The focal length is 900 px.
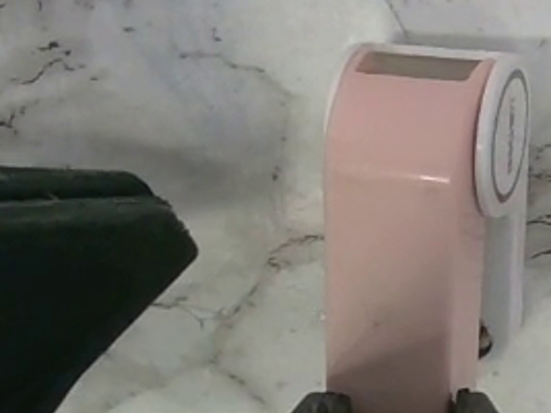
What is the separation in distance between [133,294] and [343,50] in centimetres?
5.6

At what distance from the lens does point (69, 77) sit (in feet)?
0.607

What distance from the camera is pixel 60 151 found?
0.630 feet

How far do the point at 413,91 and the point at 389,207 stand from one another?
0.056 ft

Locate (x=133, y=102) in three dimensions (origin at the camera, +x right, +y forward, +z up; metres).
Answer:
(-0.026, 0.182, 0.019)

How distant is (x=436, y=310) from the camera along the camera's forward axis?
134 mm

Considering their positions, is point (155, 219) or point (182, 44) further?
point (182, 44)

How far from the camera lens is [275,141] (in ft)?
0.572

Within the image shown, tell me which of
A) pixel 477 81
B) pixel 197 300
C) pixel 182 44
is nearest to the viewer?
pixel 477 81

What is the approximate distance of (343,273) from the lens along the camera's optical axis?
138 mm

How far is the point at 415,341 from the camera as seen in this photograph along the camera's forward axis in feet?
0.449

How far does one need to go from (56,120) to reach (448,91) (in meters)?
0.090

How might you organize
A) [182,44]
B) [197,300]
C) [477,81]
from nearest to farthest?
[477,81] < [182,44] < [197,300]

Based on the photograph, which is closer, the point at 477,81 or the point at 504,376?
the point at 477,81

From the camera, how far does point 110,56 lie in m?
0.180

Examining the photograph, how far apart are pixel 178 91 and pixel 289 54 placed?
0.024 metres

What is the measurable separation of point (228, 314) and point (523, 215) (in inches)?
2.70

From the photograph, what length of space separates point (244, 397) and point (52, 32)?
0.084m

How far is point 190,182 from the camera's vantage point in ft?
0.605

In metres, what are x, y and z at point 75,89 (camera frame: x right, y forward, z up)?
(-0.037, 0.185, 0.022)

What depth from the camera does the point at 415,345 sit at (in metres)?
0.137

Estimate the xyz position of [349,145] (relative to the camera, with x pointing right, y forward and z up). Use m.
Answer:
(0.011, 0.133, 0.009)

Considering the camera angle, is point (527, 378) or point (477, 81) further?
point (527, 378)
